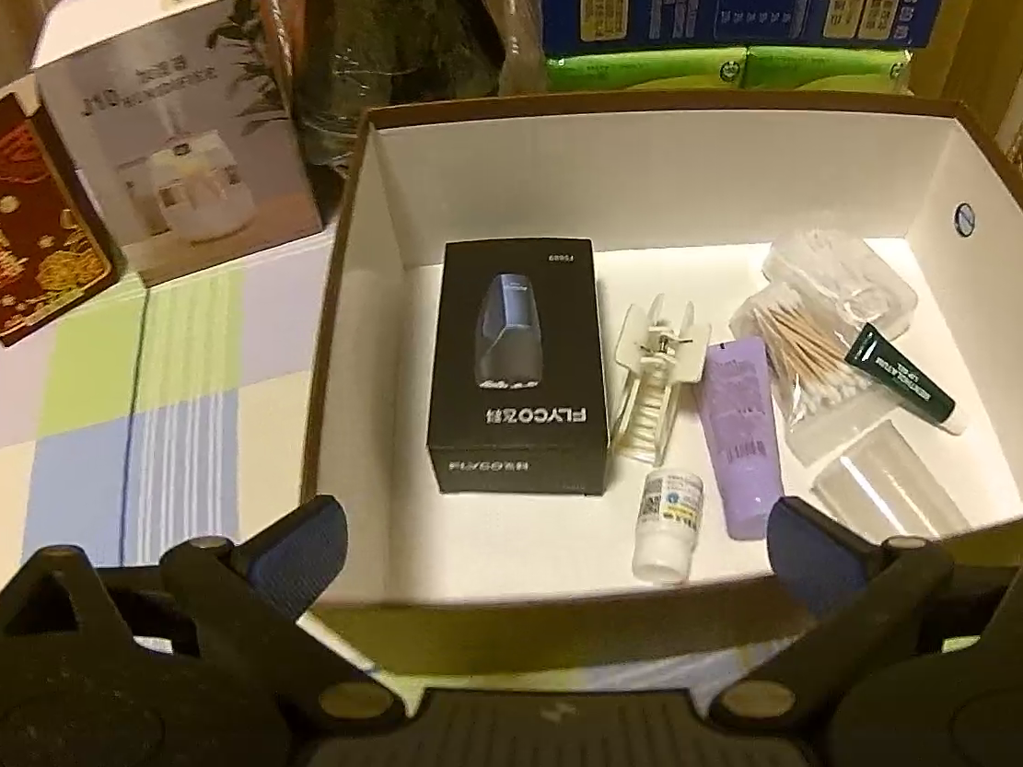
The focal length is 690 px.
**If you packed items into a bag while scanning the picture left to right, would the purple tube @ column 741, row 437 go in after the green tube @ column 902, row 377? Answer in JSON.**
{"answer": "no"}

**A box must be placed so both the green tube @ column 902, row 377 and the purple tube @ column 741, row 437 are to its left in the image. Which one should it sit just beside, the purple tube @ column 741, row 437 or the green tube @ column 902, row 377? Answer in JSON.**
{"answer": "the green tube"}

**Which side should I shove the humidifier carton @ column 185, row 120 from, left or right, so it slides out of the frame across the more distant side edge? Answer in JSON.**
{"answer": "left"}

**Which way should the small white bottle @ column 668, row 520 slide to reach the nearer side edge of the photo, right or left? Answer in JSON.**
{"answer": "right"}

